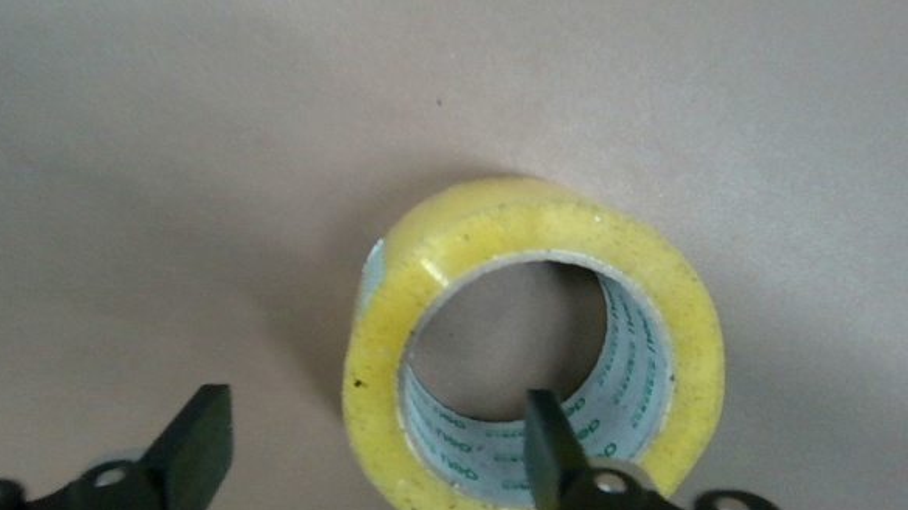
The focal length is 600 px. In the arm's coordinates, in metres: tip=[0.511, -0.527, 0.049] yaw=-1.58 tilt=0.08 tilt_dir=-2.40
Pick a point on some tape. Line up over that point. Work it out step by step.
Tape: pixel (447, 467)
Where the gripper would land: (378, 430)
Error right in the picture ≈ 0.020 m
Error up in the picture ≈ -0.017 m
Picture right, in the arm's axes = (cos(yaw), sin(yaw)) = (cos(-1.58), sin(-1.58)) = (-0.009, -1.000)
Picture up, in the arm's axes = (-sin(yaw), cos(yaw)) = (1.000, -0.009)
Move = error right * picture right + error up * picture up = 0.020 * (-0.009, -1.000) + (-0.017) * (1.000, -0.009) = (-0.017, -0.020) m
New position = tip + move = (0.511, -0.527) + (-0.017, -0.020) = (0.494, -0.547) m
Distance to move = sqrt((-0.017)^2 + (-0.020)^2) = 0.026 m
Lined up already (within 0.02 m)? 0.026 >= 0.02, so no
